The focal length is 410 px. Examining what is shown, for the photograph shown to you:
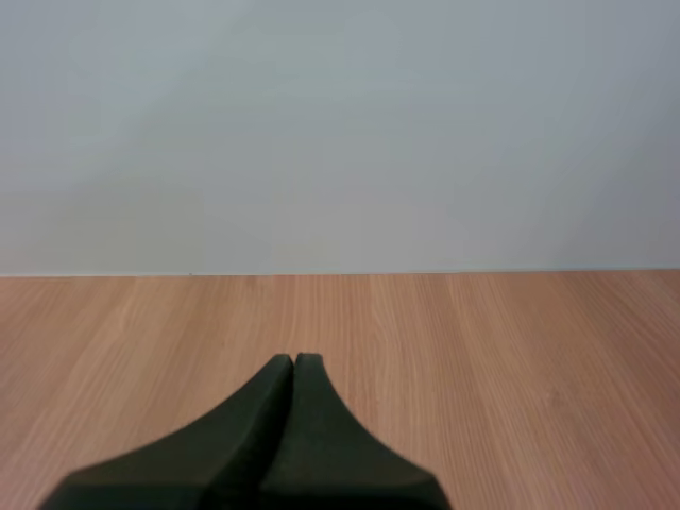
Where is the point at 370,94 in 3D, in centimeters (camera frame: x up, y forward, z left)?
(14.2, 35.3, -2.4)

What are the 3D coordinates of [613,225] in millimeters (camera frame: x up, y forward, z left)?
(35, 428, -284)

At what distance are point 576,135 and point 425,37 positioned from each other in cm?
16.7

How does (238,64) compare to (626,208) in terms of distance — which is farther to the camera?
(626,208)

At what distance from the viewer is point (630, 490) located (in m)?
0.27

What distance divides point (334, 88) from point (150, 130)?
0.557 ft

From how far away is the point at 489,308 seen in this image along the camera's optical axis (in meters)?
0.41

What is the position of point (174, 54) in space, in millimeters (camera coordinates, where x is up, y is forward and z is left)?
(167, 333, 137)

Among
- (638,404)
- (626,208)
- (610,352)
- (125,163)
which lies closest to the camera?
(638,404)

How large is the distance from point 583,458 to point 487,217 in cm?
23.0

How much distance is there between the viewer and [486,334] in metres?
0.38

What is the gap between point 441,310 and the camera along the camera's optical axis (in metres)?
0.41

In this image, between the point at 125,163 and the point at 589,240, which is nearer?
the point at 125,163

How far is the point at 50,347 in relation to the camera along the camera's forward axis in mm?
382

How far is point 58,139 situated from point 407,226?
0.34 metres

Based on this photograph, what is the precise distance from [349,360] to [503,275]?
0.681ft

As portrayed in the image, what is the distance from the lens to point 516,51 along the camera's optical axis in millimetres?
334

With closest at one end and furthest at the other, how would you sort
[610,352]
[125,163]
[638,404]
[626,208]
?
[638,404] < [610,352] < [125,163] < [626,208]

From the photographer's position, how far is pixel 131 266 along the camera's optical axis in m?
0.46

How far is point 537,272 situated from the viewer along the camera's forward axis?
45.8cm

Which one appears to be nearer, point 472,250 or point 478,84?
point 478,84

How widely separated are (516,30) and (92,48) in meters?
0.34

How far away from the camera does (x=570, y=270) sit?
458mm
